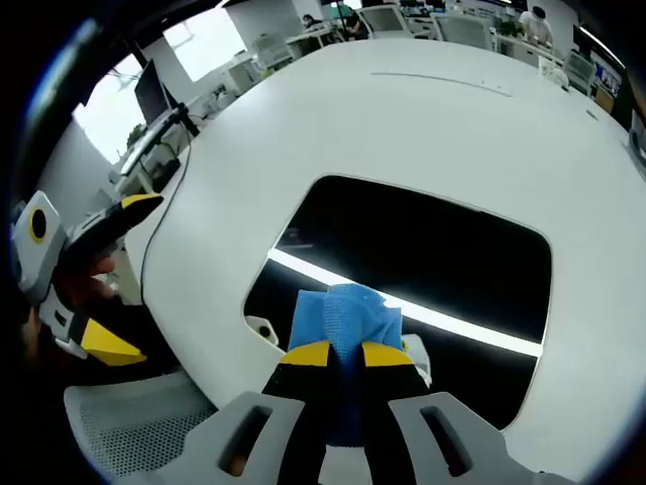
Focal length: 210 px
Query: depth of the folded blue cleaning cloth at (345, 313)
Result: approx. 11.0 centimeters
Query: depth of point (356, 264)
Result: approx. 15.3 centimeters
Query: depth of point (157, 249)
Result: approx. 25.7 centimeters
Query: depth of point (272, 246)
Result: approx. 18.7 centimeters
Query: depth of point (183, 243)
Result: approx. 23.6 centimeters
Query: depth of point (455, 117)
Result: approx. 20.9 centimeters
